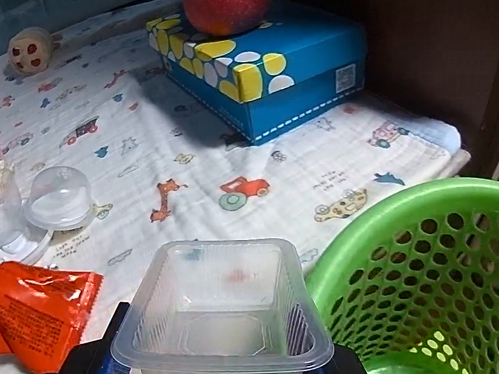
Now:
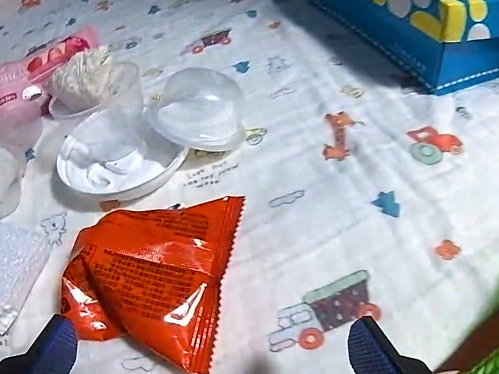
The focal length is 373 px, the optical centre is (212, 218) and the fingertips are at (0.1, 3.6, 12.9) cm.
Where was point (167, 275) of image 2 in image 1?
[45, 322]
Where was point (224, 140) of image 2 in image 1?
[78, 220]
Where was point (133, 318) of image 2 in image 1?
[24, 349]
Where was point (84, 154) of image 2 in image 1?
out of view
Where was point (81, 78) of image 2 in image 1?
out of view
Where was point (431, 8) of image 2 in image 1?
[229, 76]
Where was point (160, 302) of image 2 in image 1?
[40, 340]
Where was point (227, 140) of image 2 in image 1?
[81, 219]
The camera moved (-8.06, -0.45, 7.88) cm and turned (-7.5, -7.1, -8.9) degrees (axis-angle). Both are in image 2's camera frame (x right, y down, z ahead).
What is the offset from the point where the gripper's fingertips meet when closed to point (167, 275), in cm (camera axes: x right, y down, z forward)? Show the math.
Same point in image 1: (45, 322)
Lens distortion: too large to triangulate
Depth ≈ 16.4 cm
Right of the camera = (x - centre x) × depth / focal length = (167 - 212) × 16.4 / 373 = -2.0 cm
Down from the camera = (y - centre y) × depth / focal length = (275 - 218) × 16.4 / 373 = 2.5 cm
Offset = (right, down, depth) - fingertips = (-2.0, 2.5, 16.4) - (0.1, 3.6, 12.9) = (-2.1, -1.1, 3.5) cm
Between the fingers? no
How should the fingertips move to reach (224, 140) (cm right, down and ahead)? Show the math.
Same point in image 1: (78, 220)
Lens distortion: too large to triangulate
Depth ≈ 23.2 cm
Right of the camera = (x - centre x) × depth / focal length = (224 - 212) × 23.2 / 373 = 0.7 cm
Down from the camera = (y - centre y) × depth / focal length = (140 - 218) × 23.2 / 373 = -4.9 cm
Offset = (right, down, depth) - fingertips = (0.7, -4.9, 23.2) - (0.1, 3.6, 12.9) = (0.6, -8.5, 10.3) cm
Between the fingers? no
